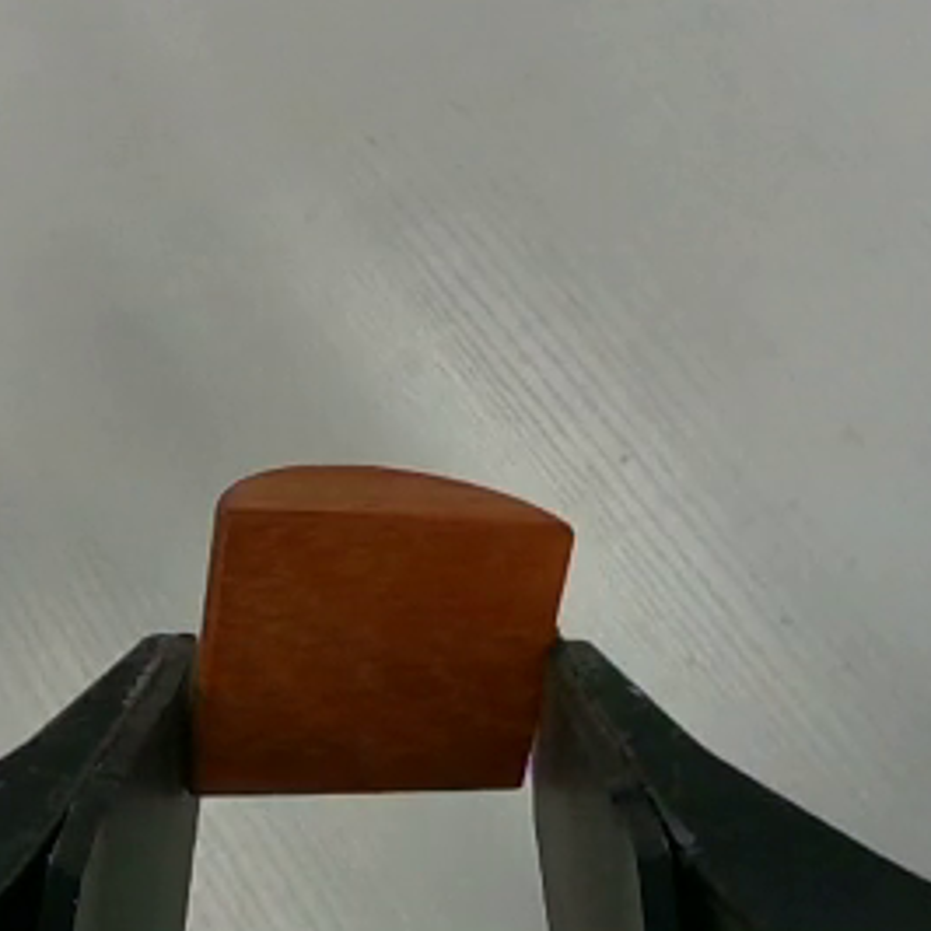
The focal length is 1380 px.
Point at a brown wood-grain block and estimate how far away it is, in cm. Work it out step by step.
Position in the image: (379, 600)
Edges: (204, 630), (554, 630)
Apparent size = 554 - 204 = 350 px
Real size ≈ 3.5 cm
Depth = focal length * real size / apparent size = 1380 * 3.5 / 350 = 13.8 cm
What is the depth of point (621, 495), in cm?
33.6
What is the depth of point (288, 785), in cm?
13.7
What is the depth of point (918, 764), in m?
0.312
